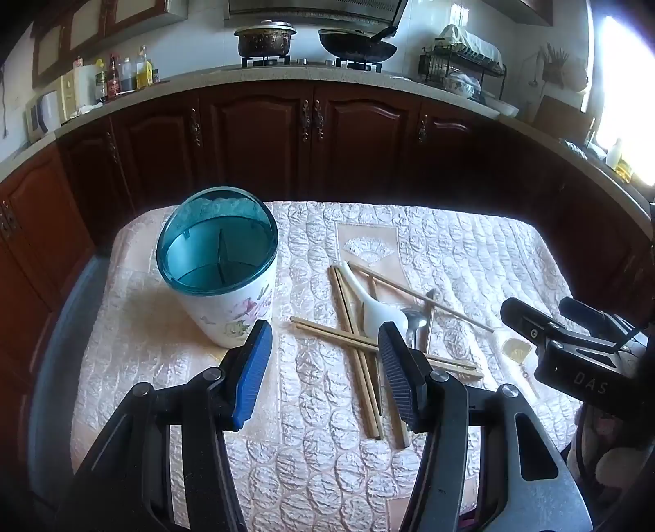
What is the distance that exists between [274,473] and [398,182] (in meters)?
1.04

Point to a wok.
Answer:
(356, 44)

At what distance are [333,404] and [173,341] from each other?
0.659ft

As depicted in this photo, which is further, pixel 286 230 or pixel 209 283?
pixel 286 230

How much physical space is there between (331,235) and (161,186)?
87.3cm

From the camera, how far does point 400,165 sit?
929 mm

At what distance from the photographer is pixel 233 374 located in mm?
83

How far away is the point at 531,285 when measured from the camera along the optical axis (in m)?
0.37

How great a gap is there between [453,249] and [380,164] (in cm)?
64.1

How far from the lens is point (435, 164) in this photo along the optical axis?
93.2 centimetres

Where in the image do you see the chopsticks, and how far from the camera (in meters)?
(358,354), 0.276 meters

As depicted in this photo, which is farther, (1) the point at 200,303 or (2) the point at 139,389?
(1) the point at 200,303

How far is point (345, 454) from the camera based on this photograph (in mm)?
194

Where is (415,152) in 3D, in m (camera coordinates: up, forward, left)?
(0.463, 0.891, -0.367)

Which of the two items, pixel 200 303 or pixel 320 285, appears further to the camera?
pixel 320 285

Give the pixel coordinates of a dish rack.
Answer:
(462, 57)

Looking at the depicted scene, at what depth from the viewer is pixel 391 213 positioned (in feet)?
1.34

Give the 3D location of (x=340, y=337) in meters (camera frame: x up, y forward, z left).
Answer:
(-0.081, 0.287, -0.020)

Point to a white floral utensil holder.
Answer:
(229, 295)

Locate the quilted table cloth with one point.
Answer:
(470, 254)

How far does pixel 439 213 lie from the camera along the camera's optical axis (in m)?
0.42

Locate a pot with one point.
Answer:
[264,39]

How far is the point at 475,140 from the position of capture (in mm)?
851
